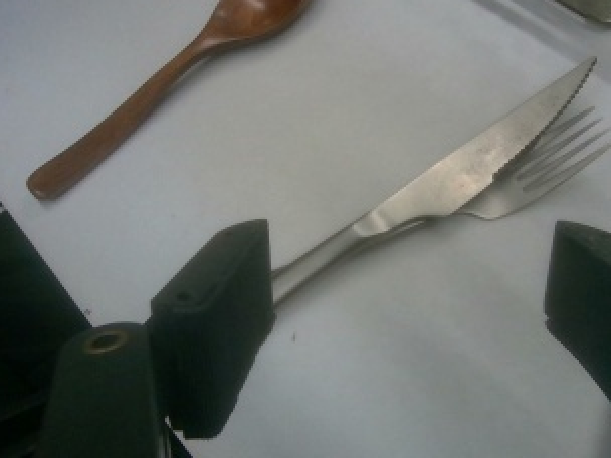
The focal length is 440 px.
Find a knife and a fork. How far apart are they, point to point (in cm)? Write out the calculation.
Knife: pixel (453, 181), depth ≈ 18.0 cm
Fork: pixel (551, 161), depth ≈ 19.2 cm
Difference in the image plane ≈ 4.7 cm
Depth difference = 19.2 - 18.0 = 1.2 cm
Distance = √(difference in the image plane² + depth difference²) = √(4.7² + 1.2²) = 4.9 cm
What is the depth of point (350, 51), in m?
0.224
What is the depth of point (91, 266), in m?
0.196
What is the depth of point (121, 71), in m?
0.233
